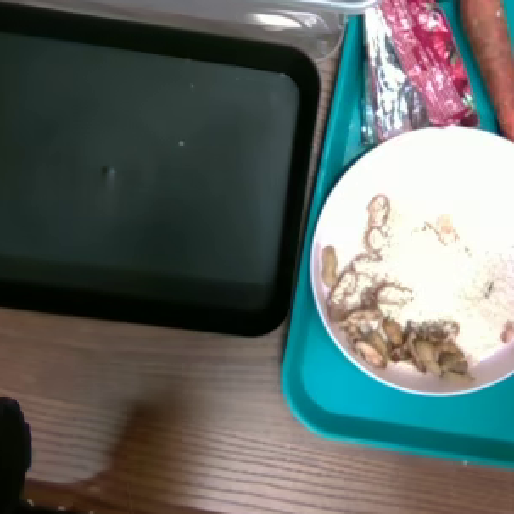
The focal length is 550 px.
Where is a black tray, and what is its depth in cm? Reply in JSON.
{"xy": [92, 141], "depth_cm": 37.5}
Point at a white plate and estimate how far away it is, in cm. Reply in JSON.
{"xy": [453, 172], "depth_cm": 38.3}
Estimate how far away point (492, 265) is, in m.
0.395
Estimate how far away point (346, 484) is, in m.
0.412
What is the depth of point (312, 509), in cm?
41.2
